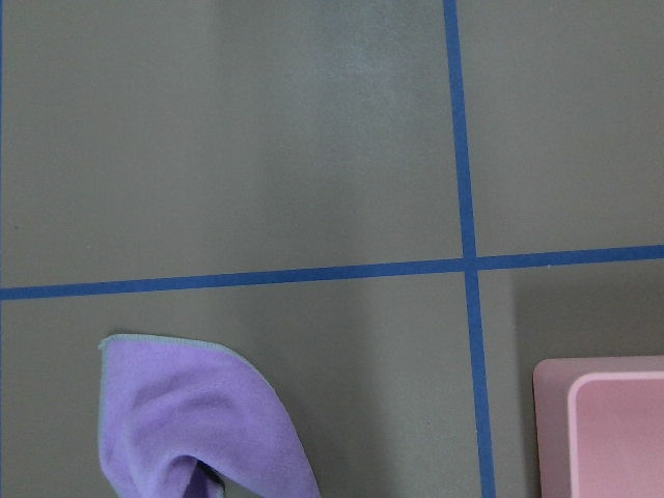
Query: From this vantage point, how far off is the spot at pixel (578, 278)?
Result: Around 13.9 inches.
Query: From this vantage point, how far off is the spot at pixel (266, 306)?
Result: Around 15.0 inches.
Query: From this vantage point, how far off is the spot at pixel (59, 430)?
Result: Around 15.6 inches.
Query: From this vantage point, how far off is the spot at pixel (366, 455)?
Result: Around 14.4 inches.
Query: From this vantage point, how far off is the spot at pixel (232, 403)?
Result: Around 14.4 inches.
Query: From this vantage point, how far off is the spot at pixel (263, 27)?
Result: Around 15.6 inches.
